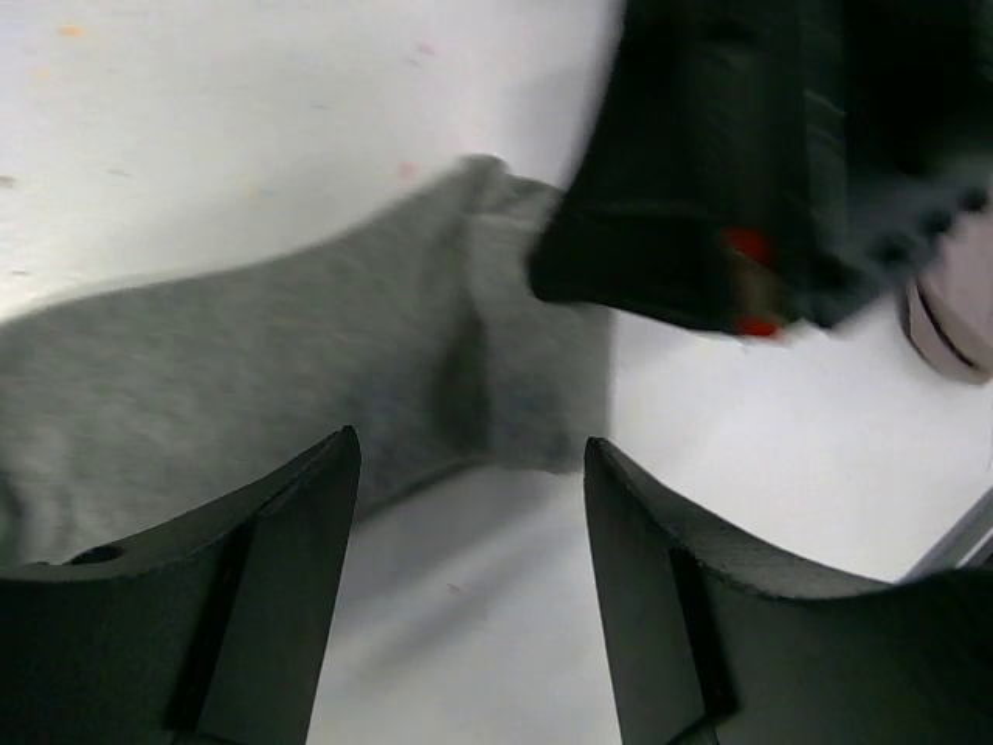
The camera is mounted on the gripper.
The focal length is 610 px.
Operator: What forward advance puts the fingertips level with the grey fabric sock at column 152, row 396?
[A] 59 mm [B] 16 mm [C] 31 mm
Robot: B
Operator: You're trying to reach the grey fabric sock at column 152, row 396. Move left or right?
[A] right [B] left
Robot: B
